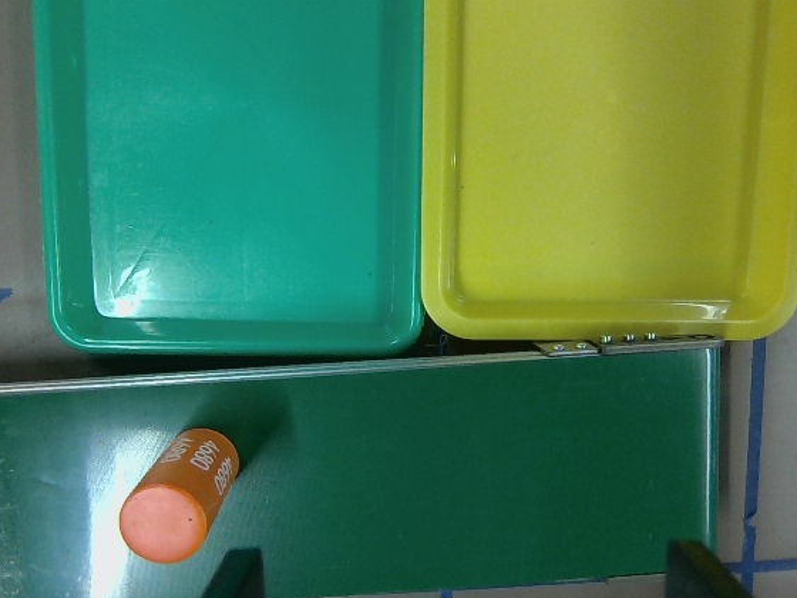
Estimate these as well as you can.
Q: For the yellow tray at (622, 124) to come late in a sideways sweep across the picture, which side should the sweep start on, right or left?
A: left
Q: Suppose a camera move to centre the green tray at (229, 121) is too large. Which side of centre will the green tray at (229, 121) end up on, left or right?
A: right
